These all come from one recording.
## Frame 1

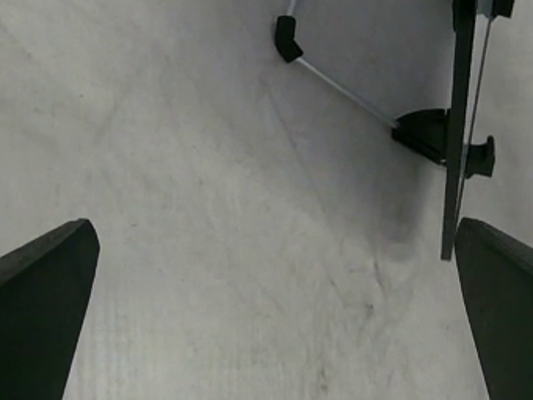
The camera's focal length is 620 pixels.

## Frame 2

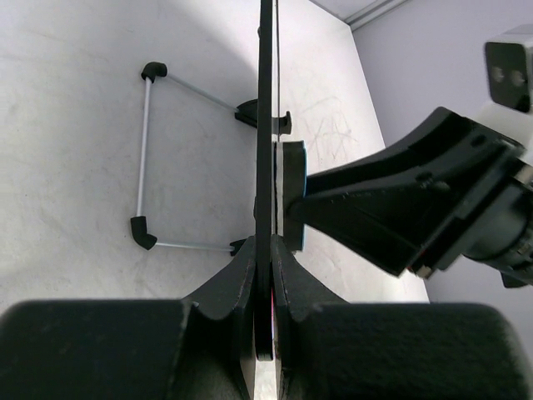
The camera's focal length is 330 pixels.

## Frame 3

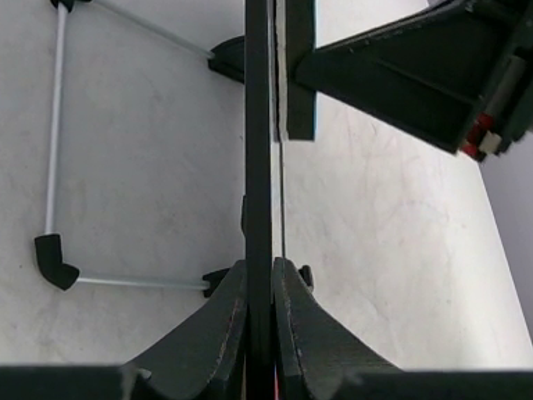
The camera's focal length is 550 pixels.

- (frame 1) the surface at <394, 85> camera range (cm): 38.8
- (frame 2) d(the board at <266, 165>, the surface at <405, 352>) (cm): 9.7
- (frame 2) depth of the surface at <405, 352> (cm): 3.0
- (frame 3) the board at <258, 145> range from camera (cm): 12.6
